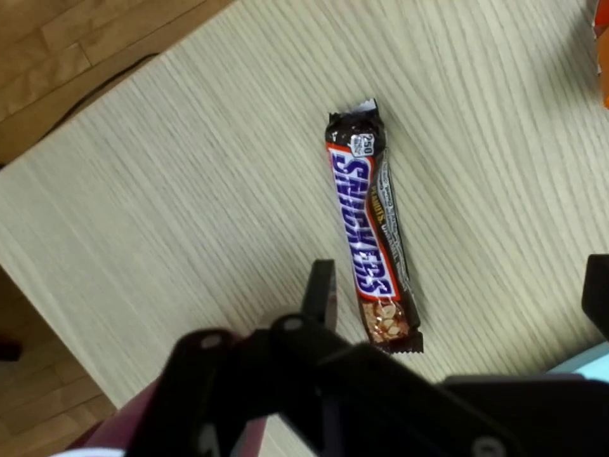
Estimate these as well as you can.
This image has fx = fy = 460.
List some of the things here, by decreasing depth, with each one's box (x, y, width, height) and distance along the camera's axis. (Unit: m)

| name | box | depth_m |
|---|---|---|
| Snickers candy bar | [325, 100, 97, 252] | 0.224 |
| dark red object | [68, 380, 197, 77] | 0.180 |

